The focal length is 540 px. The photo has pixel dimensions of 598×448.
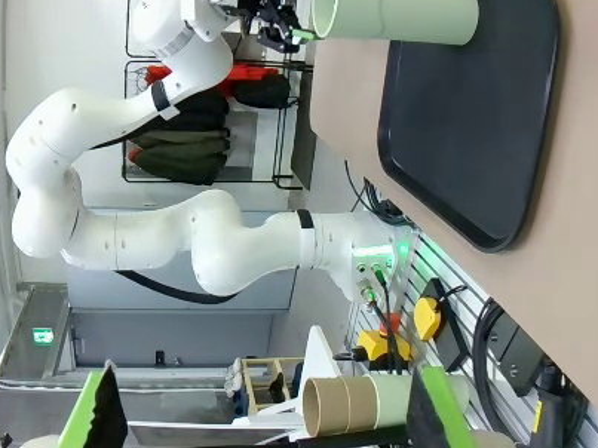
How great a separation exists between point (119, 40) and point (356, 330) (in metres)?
3.600

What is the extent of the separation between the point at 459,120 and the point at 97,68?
402.1 cm

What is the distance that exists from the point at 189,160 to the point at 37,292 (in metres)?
2.494

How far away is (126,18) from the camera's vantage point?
388.3cm

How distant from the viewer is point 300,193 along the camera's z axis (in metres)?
4.488

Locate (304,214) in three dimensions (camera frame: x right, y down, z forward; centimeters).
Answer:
(1.2, -1.8, 102.2)

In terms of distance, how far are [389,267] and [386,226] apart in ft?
0.260

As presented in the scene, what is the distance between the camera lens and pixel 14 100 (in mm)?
3903

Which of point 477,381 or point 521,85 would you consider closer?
point 521,85

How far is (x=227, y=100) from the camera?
432.8cm

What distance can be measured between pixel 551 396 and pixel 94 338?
5.397 metres

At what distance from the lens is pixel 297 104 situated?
4449 mm

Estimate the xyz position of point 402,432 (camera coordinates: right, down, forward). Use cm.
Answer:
(15.7, 30.4, 74.0)

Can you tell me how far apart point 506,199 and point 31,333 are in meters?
5.259

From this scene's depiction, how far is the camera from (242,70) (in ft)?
13.290

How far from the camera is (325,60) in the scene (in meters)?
1.037

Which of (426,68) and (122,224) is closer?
(426,68)

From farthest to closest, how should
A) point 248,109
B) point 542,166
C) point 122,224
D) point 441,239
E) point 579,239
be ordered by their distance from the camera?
point 248,109, point 122,224, point 441,239, point 542,166, point 579,239

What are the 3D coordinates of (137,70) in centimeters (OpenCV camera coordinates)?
(-127.6, -123.6, 403.3)

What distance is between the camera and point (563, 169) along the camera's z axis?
40.3 cm

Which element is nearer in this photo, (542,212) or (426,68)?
(542,212)

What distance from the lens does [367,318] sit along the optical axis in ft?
3.448

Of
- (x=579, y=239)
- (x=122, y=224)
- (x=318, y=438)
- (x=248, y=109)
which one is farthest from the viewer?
(x=248, y=109)
